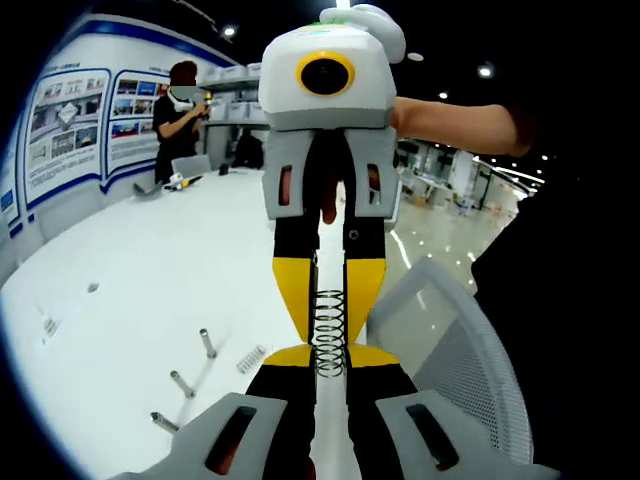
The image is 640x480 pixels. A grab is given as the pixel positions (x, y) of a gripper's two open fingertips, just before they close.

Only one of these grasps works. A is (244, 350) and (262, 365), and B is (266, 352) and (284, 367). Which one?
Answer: A

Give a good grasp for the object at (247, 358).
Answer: [[240, 346], [265, 369]]

